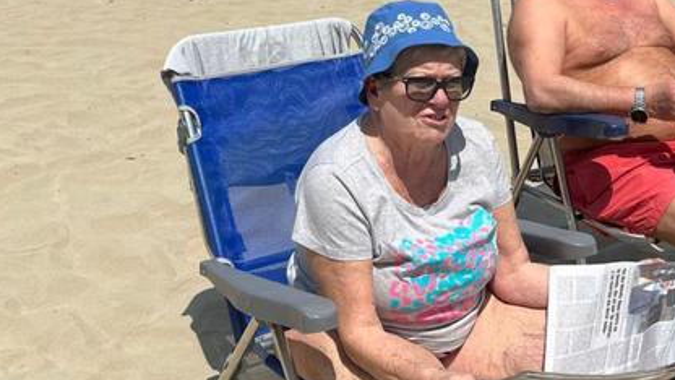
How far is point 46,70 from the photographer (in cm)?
606

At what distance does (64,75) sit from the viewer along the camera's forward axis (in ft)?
19.6

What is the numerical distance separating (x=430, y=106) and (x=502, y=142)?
2.91 meters

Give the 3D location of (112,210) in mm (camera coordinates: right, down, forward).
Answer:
(-883, 79, 4431)

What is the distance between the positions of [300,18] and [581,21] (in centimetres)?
352

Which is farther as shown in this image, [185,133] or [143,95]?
[143,95]

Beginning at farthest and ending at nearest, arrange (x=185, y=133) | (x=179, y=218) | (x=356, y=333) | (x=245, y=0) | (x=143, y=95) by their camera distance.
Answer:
1. (x=245, y=0)
2. (x=143, y=95)
3. (x=179, y=218)
4. (x=185, y=133)
5. (x=356, y=333)

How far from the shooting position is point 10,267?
3992mm

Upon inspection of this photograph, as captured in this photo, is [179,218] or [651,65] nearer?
[651,65]

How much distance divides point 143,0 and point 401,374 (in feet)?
18.5

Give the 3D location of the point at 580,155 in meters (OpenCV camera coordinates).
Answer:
(0.78, -0.11, 3.59)

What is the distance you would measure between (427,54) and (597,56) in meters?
1.41

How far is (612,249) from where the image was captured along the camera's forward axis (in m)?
4.14

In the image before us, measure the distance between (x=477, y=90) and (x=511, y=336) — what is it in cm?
335

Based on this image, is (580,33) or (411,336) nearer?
(411,336)

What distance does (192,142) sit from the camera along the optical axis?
3193 mm

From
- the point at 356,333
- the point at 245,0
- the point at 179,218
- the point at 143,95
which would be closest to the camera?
the point at 356,333

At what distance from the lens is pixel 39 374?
3.38 meters

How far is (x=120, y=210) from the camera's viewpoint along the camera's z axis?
443 cm

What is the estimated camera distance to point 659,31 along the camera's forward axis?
3.77 metres

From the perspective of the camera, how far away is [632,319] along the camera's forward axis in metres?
2.52

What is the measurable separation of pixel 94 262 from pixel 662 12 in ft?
7.18

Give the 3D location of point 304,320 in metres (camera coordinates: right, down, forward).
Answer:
(-0.07, 0.28, 2.40)
